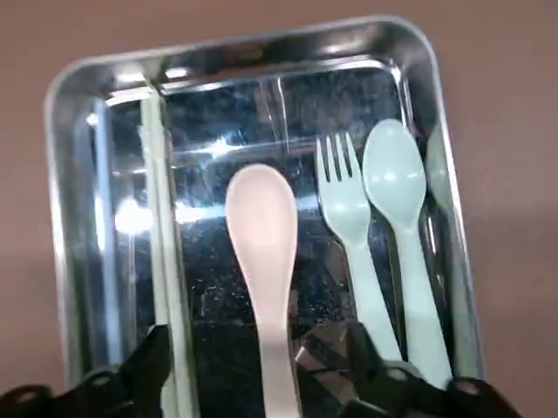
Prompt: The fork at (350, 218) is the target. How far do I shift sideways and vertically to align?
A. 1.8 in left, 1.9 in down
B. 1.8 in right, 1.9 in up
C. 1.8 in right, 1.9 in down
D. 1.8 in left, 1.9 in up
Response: B

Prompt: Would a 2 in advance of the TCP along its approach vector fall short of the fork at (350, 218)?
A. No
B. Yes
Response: A

